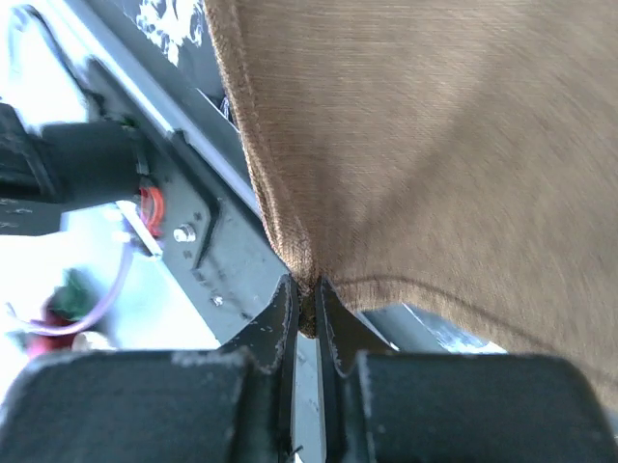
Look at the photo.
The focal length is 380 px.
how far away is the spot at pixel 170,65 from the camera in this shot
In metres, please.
0.254 metres

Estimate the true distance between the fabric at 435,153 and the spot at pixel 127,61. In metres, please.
0.261 metres

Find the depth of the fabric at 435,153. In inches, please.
5.8 inches

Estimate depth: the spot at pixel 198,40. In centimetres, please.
22.6 centimetres

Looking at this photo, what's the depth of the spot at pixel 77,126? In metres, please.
0.263 metres

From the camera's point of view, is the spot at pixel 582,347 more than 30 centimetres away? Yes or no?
no

